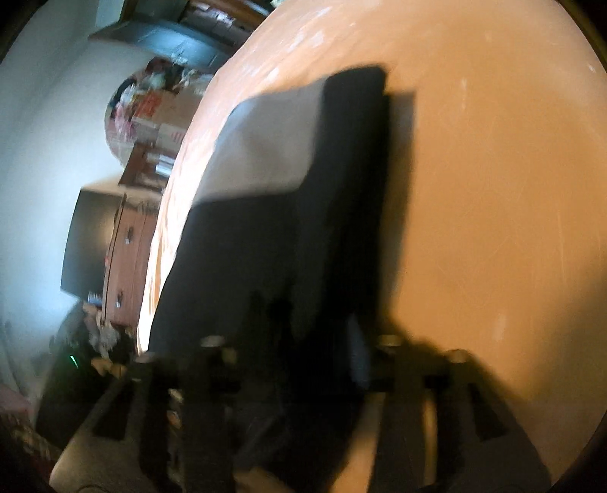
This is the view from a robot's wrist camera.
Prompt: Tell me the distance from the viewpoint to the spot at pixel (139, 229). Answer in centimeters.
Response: 134 cm

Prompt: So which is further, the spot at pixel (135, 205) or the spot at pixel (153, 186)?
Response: the spot at pixel (153, 186)

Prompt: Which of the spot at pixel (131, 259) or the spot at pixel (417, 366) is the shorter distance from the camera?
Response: the spot at pixel (417, 366)

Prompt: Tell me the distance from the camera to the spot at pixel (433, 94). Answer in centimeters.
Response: 10 cm

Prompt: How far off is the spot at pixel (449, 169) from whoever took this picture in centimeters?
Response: 9 cm

